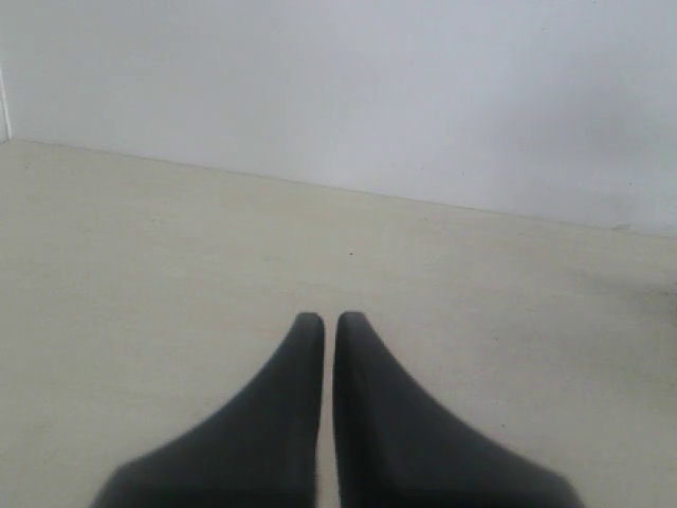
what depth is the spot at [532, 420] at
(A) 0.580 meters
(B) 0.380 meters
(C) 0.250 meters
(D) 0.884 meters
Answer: (B) 0.380 meters
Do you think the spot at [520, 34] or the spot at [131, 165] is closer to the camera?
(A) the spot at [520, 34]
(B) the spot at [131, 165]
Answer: (A) the spot at [520, 34]
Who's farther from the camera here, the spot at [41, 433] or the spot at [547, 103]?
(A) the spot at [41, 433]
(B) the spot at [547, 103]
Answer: (B) the spot at [547, 103]
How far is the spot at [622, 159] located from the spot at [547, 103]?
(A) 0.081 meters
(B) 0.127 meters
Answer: (B) 0.127 meters
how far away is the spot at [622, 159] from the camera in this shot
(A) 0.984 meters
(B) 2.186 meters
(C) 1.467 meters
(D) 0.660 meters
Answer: (D) 0.660 meters
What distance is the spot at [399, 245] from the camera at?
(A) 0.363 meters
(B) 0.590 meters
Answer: (B) 0.590 meters
